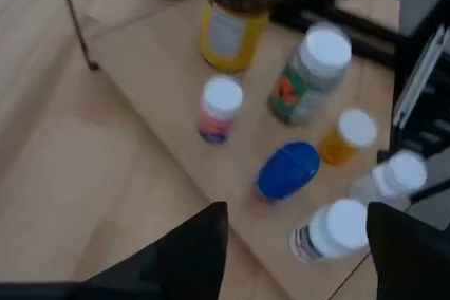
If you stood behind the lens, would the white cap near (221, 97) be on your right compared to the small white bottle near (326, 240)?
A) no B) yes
A
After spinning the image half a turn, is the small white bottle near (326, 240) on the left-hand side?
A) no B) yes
B
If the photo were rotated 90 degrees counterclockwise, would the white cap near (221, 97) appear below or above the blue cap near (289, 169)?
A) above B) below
B
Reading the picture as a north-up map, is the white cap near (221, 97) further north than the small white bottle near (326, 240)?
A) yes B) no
A
